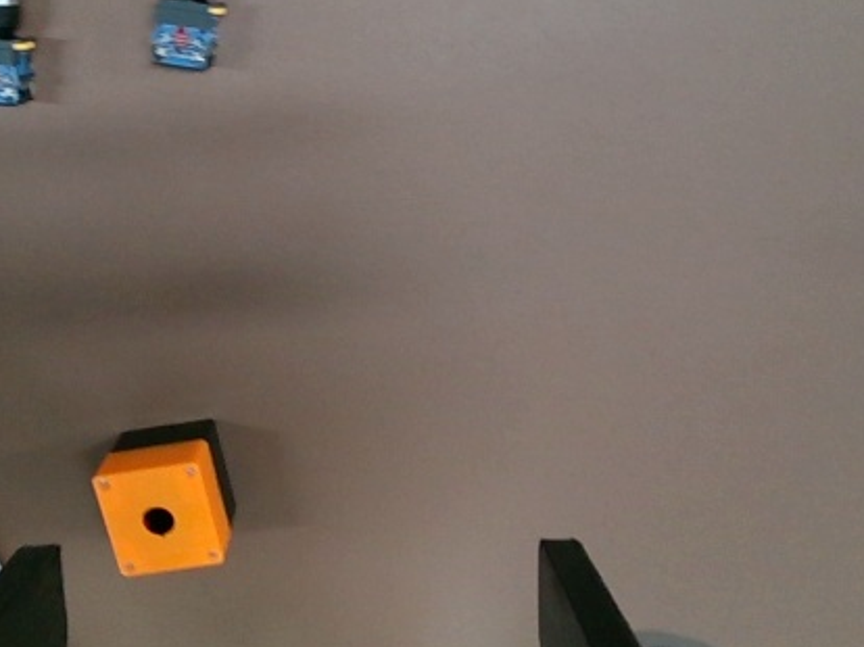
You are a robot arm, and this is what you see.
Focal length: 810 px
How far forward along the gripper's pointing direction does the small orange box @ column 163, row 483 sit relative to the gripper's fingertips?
about 0.353m
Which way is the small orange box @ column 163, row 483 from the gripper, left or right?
left
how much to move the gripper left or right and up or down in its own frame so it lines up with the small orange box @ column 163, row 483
0.111m left, 0.127m down
